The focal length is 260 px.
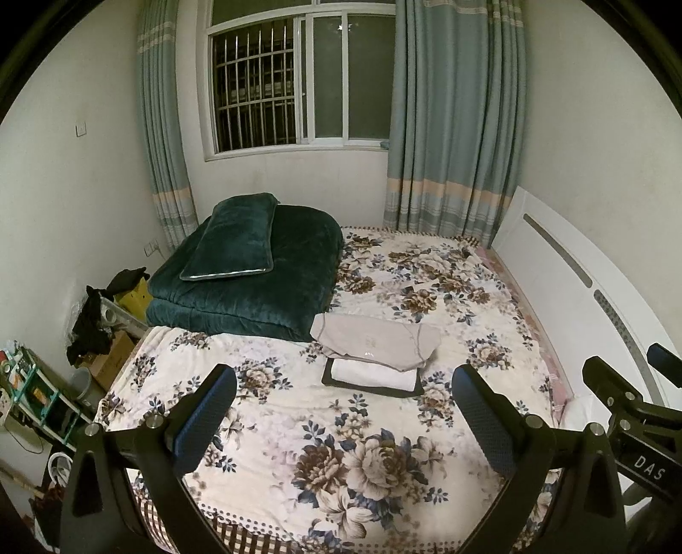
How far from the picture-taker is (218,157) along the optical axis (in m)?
1.530

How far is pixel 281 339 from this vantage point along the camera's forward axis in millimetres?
899

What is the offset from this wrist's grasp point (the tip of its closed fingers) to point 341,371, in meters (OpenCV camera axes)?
(-0.004, 0.192, 0.570)

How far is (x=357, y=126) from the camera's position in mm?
1435

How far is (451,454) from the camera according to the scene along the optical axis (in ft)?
1.886

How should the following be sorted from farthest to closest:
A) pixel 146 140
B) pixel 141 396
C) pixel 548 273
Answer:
1. pixel 146 140
2. pixel 548 273
3. pixel 141 396

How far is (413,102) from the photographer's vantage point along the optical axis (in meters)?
1.136

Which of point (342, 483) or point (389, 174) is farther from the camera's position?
point (389, 174)

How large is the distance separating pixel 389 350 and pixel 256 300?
48.9cm

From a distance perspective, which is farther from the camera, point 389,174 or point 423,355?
point 389,174

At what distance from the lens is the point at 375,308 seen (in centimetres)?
102.0

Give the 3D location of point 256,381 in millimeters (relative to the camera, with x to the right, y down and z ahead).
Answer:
(-272, 290, 761)

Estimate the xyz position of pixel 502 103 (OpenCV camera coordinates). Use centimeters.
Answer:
(92.6, -107.7, 101.8)

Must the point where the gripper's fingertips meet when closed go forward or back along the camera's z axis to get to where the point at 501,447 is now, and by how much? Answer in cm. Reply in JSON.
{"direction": "back", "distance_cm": 6.3}

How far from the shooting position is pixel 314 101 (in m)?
1.359

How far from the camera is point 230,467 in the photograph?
0.539m

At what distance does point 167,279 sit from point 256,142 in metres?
1.240

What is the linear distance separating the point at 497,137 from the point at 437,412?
1.499 metres

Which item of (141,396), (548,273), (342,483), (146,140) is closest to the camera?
(342,483)

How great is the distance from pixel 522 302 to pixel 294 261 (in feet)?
3.603

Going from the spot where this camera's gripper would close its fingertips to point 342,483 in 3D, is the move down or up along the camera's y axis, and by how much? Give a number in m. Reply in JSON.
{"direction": "down", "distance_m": 0.454}

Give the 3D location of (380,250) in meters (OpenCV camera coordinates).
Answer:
(0.195, -0.197, 1.327)

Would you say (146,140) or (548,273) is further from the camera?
(146,140)

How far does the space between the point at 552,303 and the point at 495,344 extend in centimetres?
41.0

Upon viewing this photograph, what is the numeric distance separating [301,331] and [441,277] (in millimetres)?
698

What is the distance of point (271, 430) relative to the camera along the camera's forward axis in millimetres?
638

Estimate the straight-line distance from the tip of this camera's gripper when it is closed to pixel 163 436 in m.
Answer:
0.092
